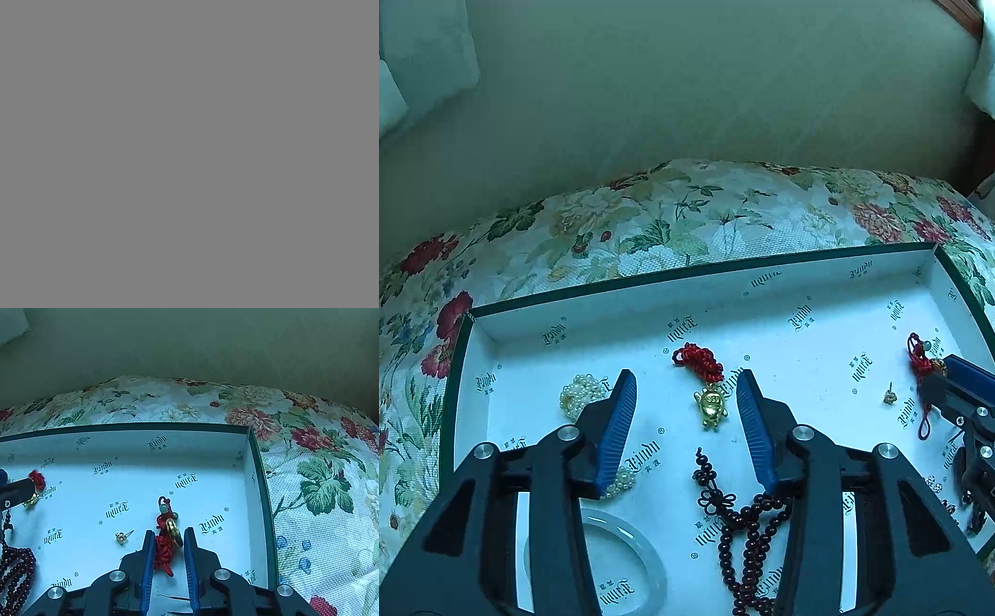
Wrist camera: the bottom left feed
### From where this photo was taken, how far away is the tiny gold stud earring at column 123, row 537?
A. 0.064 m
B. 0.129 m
B.

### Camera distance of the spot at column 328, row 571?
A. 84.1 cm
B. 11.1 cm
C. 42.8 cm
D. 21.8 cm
B.

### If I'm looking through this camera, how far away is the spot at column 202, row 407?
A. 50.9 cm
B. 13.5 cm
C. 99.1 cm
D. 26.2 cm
D.

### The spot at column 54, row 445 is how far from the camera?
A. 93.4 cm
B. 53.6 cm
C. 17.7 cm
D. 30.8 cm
C.

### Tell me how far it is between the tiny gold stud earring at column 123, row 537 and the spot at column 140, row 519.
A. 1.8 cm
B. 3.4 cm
A.

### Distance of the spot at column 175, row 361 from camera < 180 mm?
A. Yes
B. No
B.

